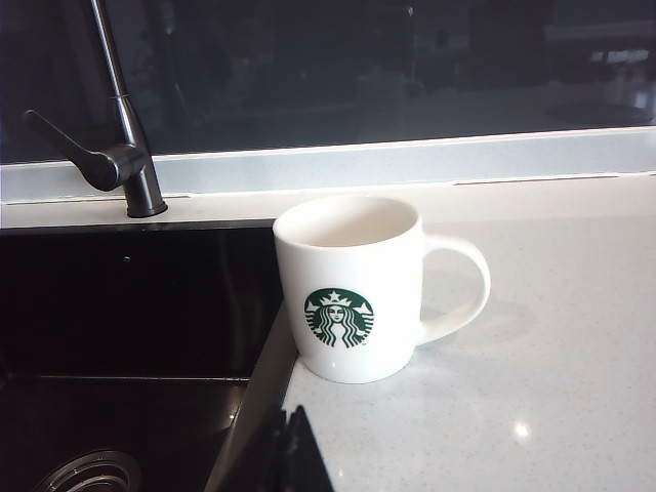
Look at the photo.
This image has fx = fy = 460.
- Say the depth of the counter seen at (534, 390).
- 25.0 centimeters.
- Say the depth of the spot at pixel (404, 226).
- 29.5 centimeters.
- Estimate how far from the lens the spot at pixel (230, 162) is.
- 60.9 centimeters.
